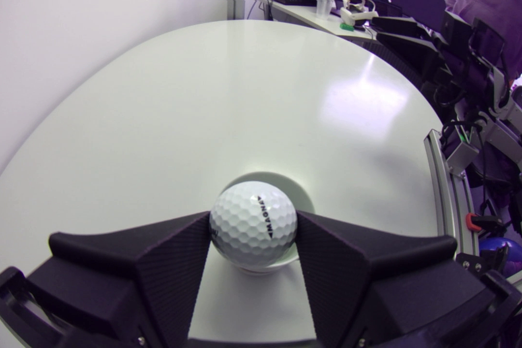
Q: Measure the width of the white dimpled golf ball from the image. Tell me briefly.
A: 2.0 inches
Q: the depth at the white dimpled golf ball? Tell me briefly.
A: Somewhere near 4.3 inches.
